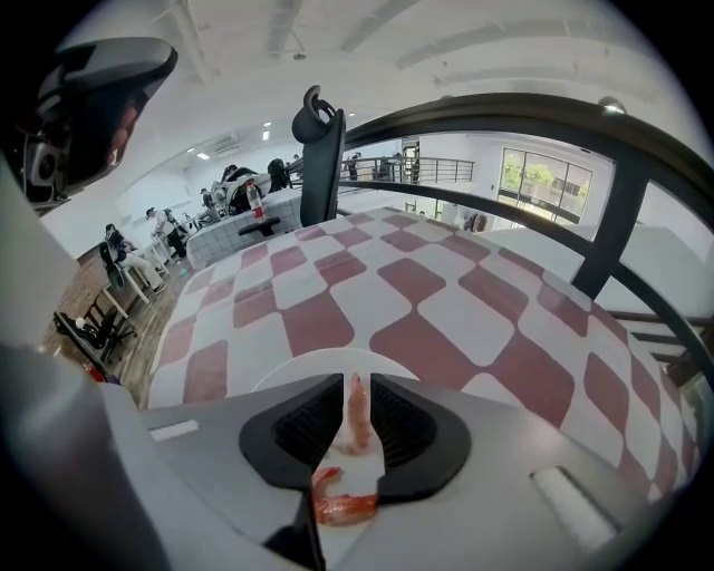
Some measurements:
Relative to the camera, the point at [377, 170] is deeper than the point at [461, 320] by 4197 mm.
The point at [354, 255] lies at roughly 274 mm from the camera.
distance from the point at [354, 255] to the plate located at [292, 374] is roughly 201 mm
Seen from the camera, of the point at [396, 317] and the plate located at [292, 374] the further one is the point at [396, 317].
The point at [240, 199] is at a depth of 835 mm.
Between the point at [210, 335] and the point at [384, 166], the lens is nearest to the point at [210, 335].
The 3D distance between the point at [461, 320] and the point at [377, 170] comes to 5531 mm.
